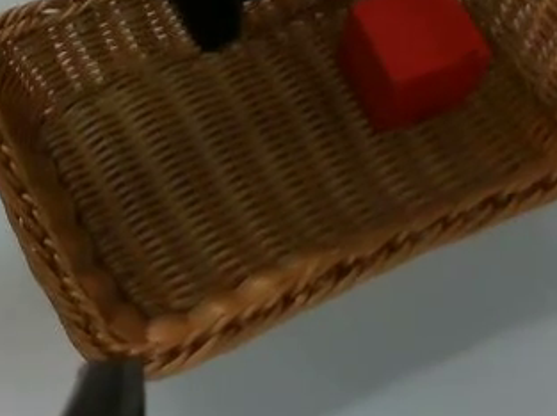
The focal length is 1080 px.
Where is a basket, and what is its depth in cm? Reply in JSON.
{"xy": [194, 196], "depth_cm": 53.0}
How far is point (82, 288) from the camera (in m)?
0.458
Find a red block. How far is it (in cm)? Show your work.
Position in the image: (411, 47)
Opposite edges: (349, 83), (473, 21)
Apparent span = sqrt((473 - 349)^2 + (83 - 21)^2) = 139 px
Actual span ≈ 6.7 cm
Distance from the camera = focal length * actual span / apparent span = 1080 * 6.7 / 139 = 52.1 cm
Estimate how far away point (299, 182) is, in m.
0.534
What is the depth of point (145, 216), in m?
0.526
